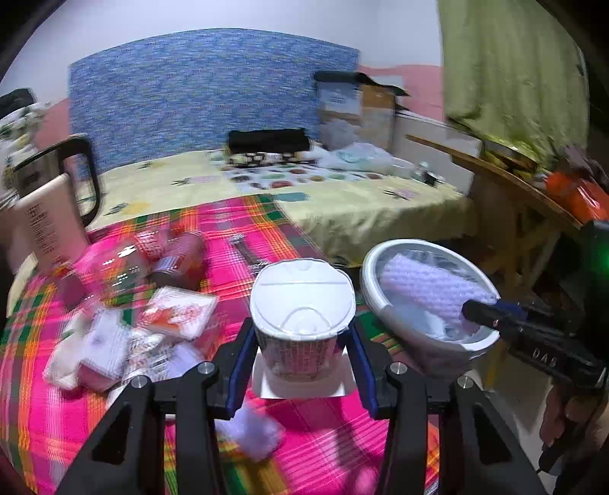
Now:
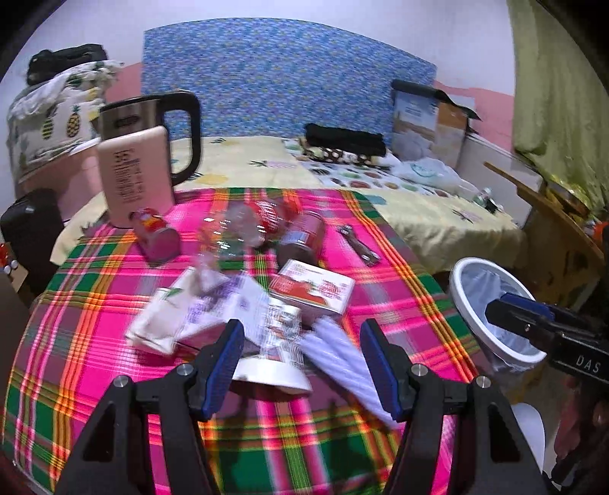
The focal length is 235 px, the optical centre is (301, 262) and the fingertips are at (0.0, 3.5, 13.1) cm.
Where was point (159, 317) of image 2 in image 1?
[61, 357]
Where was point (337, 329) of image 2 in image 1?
[190, 354]
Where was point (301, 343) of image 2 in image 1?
[164, 370]
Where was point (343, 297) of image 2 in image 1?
[200, 320]
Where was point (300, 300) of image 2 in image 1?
[161, 328]
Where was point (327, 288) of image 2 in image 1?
[187, 311]
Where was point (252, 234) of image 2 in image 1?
[142, 265]
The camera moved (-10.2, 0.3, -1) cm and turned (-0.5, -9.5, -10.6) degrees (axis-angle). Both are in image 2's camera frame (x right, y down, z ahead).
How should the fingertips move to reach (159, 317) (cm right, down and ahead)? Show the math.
Same point in image 1: (61, 357)
Lens distortion: too large to triangulate
Depth by eye ≈ 16.2 cm
Right of the camera ≈ -11.5 cm
Down from the camera ≈ 4.4 cm
Offset = (right, down, depth) − fingertips = (-11.5, 4.4, 16.2) − (0.0, 3.5, 13.1) = (-11.5, 0.9, 3.1) cm
Between the fingers? no
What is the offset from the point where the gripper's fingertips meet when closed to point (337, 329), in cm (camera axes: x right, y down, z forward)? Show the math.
Same point in image 1: (190, 354)
Lens distortion: too large to triangulate
Depth by eye ≈ 18.7 cm
Right of the camera ≈ 3.0 cm
Down from the camera ≈ 5.5 cm
Offset = (right, down, depth) − fingertips = (3.0, 5.5, 18.7) − (0.0, 3.5, 13.1) = (3.0, 2.0, 5.6) cm
Between the fingers? no
